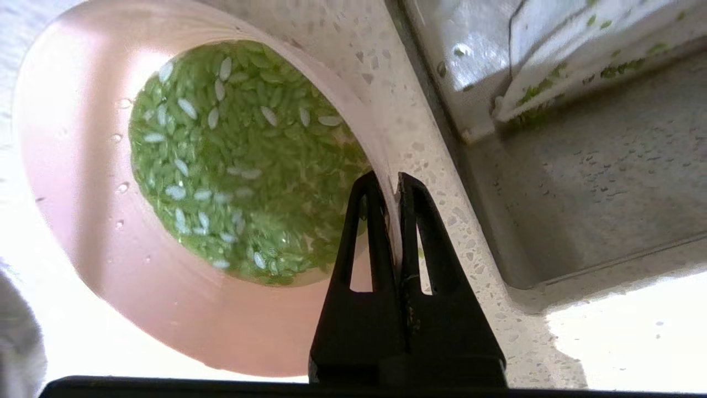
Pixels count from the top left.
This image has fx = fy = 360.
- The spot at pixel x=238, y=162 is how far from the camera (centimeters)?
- Depth: 15.3 centimeters.
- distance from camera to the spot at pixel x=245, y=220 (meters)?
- I'd estimate 0.163 meters.
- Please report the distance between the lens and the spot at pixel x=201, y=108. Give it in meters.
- 0.147 meters from the camera.
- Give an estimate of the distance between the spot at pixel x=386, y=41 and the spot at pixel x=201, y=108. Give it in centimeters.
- About 7.9 centimeters, straight-line.
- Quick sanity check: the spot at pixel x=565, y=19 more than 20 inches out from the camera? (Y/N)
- N.
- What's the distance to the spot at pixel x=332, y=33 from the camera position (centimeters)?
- Depth: 13.4 centimeters.
